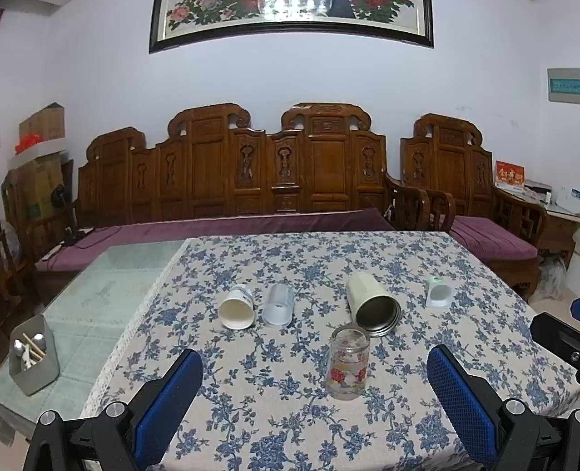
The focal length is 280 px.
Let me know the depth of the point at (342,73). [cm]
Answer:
146.5 centimeters, roughly.
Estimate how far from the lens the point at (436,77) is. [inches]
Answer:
Close to 56.0 inches.
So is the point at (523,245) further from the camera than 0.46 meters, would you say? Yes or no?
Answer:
Yes
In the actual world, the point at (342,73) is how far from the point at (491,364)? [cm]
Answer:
Estimated: 163.9 centimeters.
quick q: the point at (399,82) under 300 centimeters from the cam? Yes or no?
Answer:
Yes
